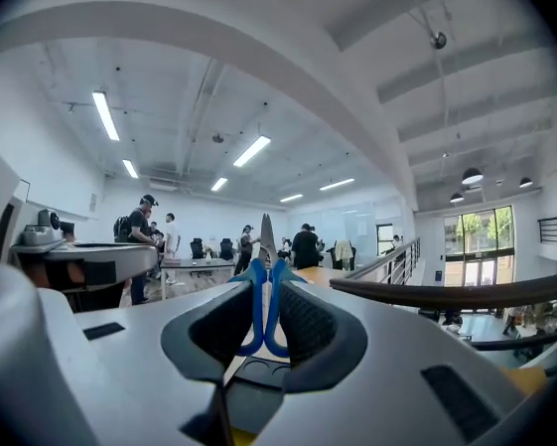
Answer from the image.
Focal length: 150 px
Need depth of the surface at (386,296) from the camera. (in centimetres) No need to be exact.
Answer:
55 centimetres
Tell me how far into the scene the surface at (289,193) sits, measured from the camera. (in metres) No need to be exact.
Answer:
6.33 metres
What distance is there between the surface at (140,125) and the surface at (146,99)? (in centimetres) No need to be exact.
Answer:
85 centimetres
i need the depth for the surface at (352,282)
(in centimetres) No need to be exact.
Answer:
69 centimetres
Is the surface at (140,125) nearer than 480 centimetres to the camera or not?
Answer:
yep
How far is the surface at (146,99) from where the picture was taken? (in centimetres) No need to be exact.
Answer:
154 centimetres
